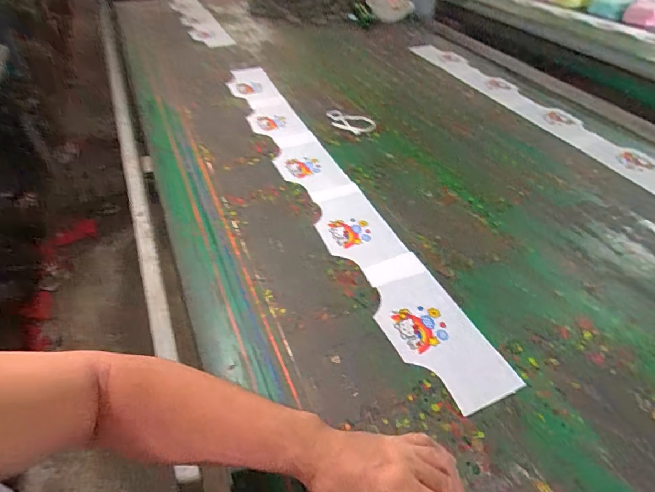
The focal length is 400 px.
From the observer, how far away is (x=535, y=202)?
838 millimetres

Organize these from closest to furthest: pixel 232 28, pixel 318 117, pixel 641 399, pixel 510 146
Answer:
pixel 641 399 → pixel 510 146 → pixel 318 117 → pixel 232 28

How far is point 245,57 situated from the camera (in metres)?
1.378

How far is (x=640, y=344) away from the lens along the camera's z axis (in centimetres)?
61.1

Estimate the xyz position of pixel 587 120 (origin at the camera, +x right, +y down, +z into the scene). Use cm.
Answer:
(69.3, -33.4, 108.0)

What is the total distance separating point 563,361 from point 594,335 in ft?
0.259

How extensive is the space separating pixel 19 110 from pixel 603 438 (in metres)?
2.792

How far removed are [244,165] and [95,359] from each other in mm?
642

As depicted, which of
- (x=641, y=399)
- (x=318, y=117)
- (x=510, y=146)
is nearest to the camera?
(x=641, y=399)

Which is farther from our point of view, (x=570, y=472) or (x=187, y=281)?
(x=187, y=281)

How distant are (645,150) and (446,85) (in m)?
0.541

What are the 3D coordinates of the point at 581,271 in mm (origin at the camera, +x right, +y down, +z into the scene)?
(443, 44, 706)

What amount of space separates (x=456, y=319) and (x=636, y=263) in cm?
36.2

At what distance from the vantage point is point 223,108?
118.1 centimetres

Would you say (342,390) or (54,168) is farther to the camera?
(54,168)

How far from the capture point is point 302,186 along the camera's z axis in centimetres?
87.8

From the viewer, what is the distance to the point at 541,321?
63.3 centimetres

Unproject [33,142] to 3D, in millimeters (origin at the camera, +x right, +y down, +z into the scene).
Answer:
(-1670, -590, 2300)

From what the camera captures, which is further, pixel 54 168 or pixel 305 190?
pixel 54 168

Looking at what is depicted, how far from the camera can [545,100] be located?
1.145 metres

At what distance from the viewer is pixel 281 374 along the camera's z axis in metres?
0.575

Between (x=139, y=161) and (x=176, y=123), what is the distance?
0.169 m

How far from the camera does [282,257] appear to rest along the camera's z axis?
2.370 ft
